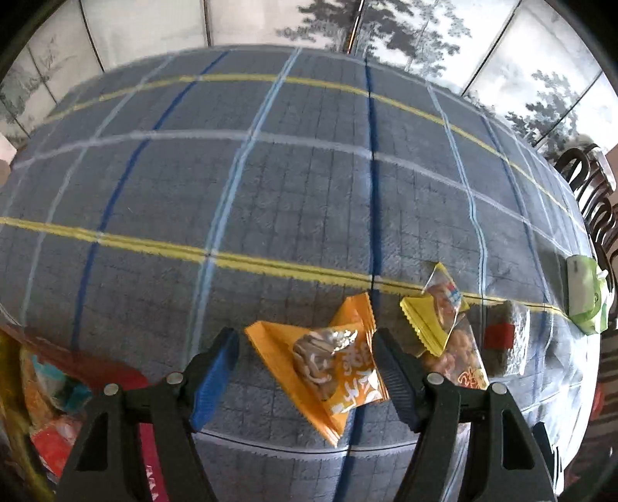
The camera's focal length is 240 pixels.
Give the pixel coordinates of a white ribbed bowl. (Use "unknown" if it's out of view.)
unknown
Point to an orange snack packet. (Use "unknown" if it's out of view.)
<332, 359>
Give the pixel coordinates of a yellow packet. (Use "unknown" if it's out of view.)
<423, 321>
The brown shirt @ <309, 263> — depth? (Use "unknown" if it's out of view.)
unknown
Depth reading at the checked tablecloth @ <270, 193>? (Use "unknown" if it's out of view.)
approximately 155 millimeters
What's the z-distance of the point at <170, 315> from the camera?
approximately 125 millimeters
